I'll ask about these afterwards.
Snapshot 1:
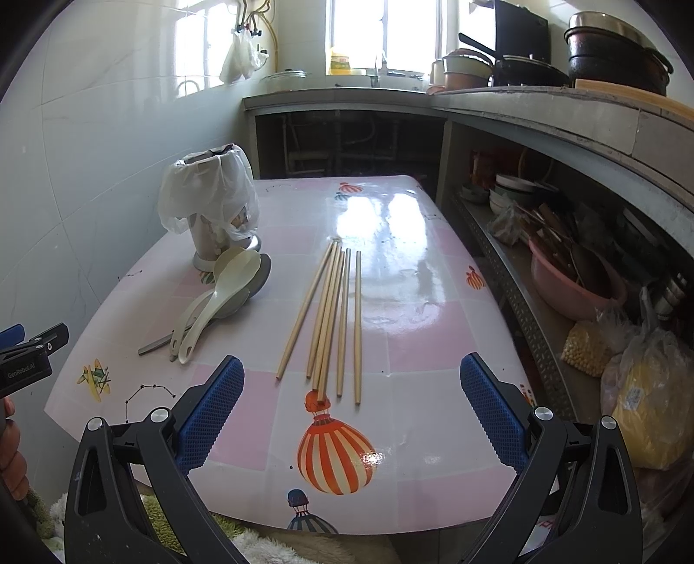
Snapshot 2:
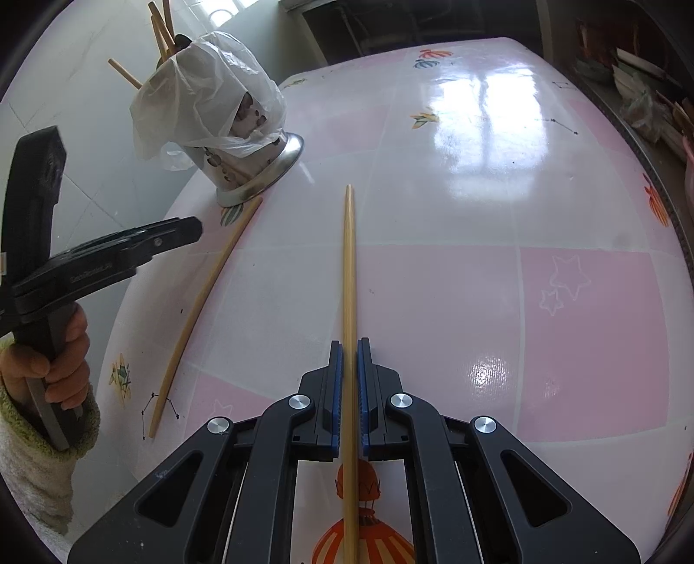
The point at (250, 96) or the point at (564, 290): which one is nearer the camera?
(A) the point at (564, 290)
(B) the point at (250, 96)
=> (A)
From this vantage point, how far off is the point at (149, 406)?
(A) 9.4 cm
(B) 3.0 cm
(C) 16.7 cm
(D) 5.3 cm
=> (C)
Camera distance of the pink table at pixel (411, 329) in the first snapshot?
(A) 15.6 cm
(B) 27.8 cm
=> (B)
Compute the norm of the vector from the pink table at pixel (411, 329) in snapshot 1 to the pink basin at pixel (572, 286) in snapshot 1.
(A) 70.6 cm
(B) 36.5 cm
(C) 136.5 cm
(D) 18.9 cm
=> (B)
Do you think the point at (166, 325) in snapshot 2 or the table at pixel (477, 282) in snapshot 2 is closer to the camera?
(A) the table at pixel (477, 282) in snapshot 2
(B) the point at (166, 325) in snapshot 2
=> (A)
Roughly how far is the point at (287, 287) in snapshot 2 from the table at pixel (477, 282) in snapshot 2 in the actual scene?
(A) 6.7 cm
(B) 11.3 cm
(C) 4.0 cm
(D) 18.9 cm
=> (B)
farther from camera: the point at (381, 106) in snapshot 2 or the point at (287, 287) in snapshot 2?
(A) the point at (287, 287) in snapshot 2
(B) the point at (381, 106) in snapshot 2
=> (B)
